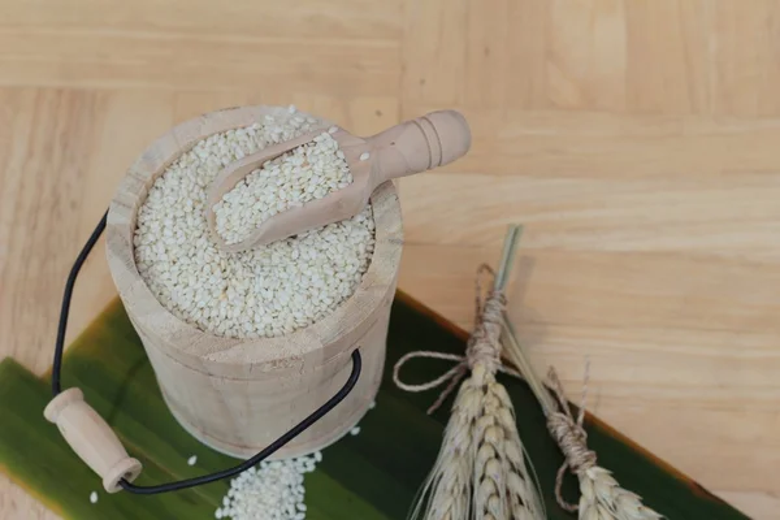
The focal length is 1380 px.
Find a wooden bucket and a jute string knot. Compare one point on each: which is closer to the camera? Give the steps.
Wooden bucket: at (260, 367), depth ≈ 54.8 cm
Jute string knot: at (473, 349), depth ≈ 64.9 cm
Depths: 54.8 < 64.9
Closer to the camera: wooden bucket
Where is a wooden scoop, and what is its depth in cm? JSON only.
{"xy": [362, 163], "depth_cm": 56.1}
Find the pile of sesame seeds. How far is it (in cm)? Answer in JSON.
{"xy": [259, 272], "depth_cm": 56.9}
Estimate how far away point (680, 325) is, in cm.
69.6
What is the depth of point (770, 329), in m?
0.697
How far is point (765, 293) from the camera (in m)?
0.702
